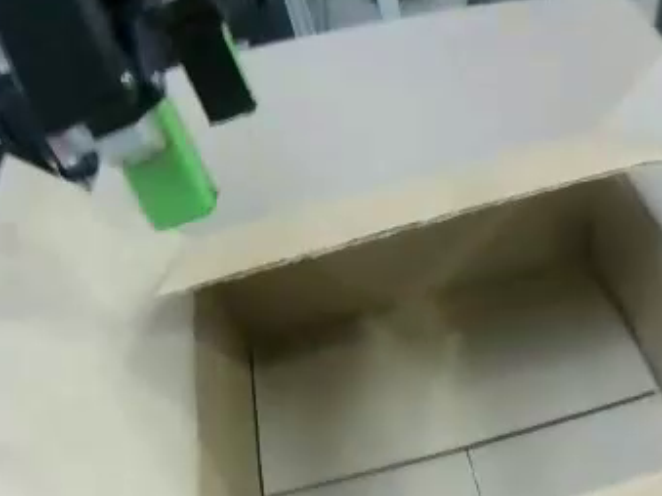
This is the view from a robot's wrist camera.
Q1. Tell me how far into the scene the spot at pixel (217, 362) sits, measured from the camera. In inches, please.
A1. 15.5 inches from the camera.

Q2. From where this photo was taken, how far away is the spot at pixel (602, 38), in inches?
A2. About 26.9 inches.

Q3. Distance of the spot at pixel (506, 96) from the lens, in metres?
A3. It's 0.635 metres away.

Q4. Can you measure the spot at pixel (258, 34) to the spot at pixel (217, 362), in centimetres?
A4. Best guess: 211.7 centimetres.

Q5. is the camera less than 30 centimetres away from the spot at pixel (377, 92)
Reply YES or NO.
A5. NO.

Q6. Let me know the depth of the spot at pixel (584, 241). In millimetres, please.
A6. Somewhere near 459 millimetres.

